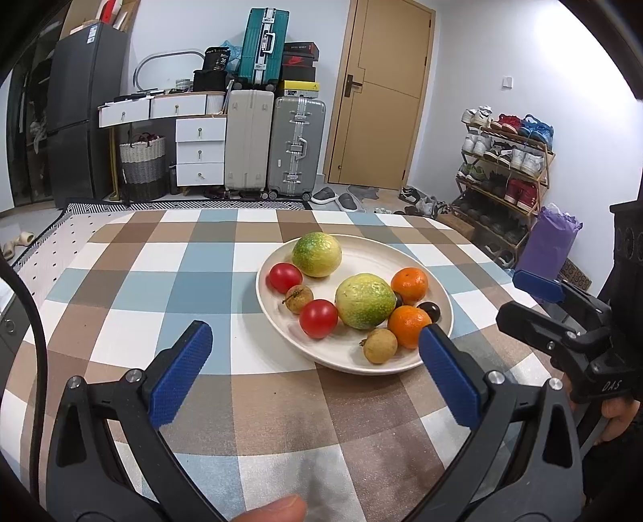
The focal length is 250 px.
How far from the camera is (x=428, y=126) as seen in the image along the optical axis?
2.049 m

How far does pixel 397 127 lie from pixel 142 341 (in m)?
2.498

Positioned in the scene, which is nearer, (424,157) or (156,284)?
(156,284)

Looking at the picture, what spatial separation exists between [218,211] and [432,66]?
260.4 cm

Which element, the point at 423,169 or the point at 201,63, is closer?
the point at 201,63

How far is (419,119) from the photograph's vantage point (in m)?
2.066

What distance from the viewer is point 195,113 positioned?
4.129ft

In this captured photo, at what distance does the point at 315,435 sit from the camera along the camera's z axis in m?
0.129

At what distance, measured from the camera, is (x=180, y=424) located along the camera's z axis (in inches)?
4.54

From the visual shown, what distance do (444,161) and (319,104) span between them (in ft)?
4.155

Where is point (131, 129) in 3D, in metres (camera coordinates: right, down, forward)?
(-1.474, -0.986, 1.396)

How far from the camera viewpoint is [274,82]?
1.343m

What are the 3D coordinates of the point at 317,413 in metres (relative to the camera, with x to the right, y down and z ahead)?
(0.002, 0.112, 0.144)

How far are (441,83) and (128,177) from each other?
109.66 inches

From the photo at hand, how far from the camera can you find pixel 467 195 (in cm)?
156.4

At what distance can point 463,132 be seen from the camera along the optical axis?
5.381 feet

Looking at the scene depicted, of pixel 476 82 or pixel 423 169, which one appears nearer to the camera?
pixel 476 82

